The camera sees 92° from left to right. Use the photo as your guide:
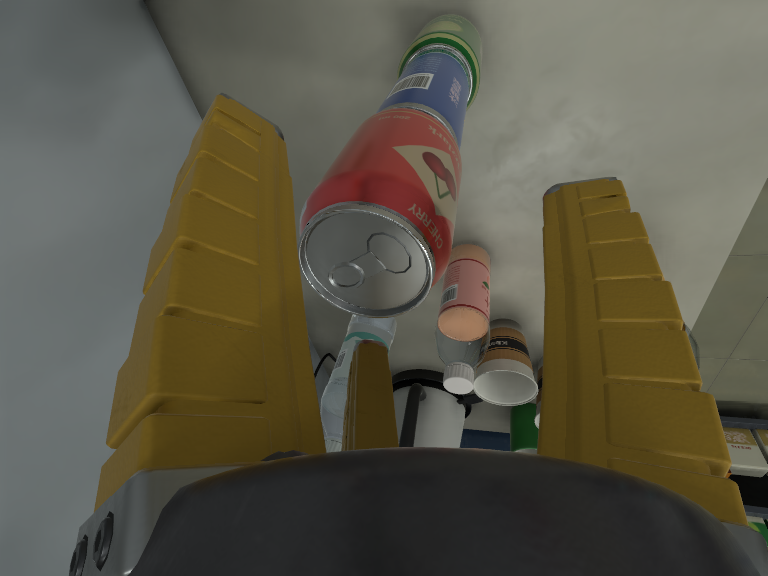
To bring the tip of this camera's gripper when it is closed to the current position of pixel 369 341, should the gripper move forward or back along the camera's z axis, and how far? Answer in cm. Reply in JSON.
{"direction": "forward", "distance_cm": 3.1}

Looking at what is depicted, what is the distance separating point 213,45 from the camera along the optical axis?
0.41 metres

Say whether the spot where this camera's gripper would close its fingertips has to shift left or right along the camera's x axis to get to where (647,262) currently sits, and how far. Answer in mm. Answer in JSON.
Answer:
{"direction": "right", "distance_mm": 53}

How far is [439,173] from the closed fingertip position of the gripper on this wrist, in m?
0.03

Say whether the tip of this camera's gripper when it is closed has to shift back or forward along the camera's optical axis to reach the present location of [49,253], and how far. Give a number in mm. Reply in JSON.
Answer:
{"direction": "forward", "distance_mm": 179}

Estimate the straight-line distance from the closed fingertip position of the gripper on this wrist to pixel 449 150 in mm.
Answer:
56

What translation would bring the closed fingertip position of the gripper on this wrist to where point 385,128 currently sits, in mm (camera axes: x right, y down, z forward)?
(-5, -50, 15)

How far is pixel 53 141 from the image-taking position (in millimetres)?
318

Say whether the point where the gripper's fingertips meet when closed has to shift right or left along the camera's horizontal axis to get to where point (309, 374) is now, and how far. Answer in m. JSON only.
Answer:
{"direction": "left", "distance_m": 0.018}

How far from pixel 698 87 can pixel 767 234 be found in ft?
4.66

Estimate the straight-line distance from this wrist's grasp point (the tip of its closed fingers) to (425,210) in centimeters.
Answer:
1.9

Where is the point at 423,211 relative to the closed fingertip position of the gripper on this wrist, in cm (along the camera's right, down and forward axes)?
(0.8, -1.1, -1.3)

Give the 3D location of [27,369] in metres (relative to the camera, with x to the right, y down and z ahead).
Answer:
(-0.286, 0.065, 0.299)

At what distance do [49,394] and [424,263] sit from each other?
14.29 inches

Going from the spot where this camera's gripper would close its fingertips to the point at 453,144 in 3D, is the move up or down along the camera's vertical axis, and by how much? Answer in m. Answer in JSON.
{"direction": "up", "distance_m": 0.050}

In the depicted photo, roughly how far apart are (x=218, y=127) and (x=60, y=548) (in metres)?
0.42

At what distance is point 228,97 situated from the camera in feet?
0.32

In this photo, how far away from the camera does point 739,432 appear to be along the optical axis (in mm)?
1792

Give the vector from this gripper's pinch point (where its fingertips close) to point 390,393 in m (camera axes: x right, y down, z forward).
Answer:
(-0.003, 0.053, 0.001)

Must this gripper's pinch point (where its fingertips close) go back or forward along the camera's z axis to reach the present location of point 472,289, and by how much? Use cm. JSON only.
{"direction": "forward", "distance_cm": 31.5}
